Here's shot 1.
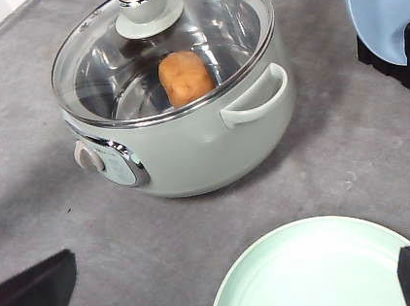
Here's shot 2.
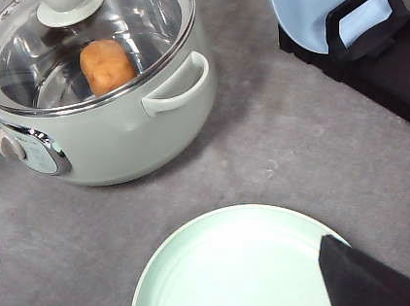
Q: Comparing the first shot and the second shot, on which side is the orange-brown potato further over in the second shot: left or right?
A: Left
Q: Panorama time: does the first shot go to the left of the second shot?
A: Yes
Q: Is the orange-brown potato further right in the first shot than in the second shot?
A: Yes
